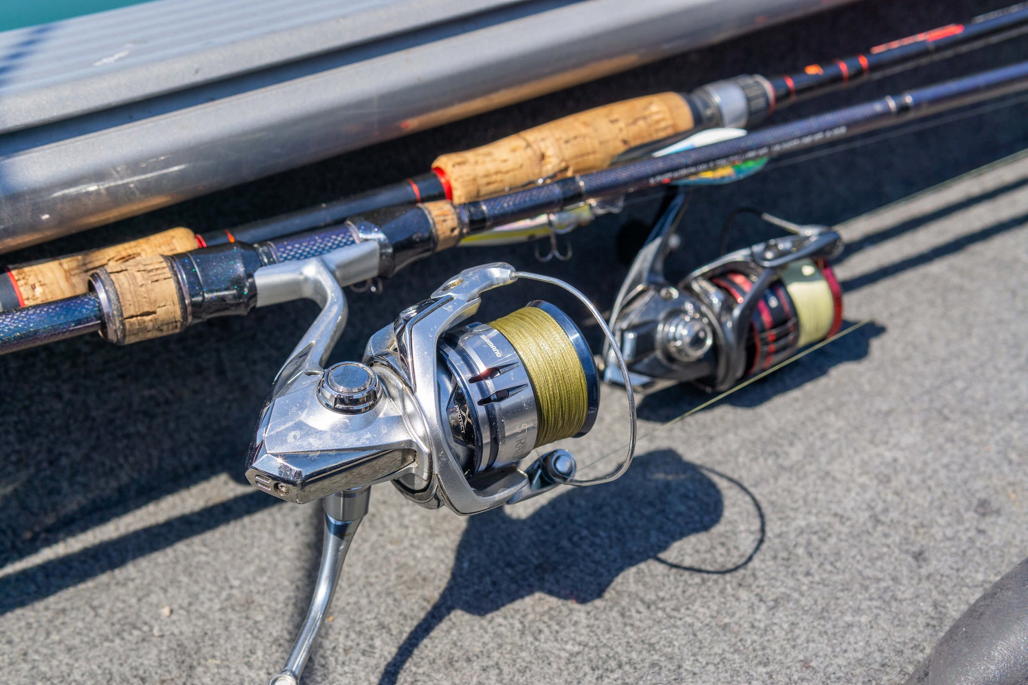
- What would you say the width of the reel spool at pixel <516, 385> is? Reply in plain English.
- roughly 48 millimetres
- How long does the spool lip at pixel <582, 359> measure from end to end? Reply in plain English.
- It measures roughly 44 millimetres.
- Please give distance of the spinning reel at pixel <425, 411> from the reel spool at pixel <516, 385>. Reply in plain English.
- Just about 36 millimetres.
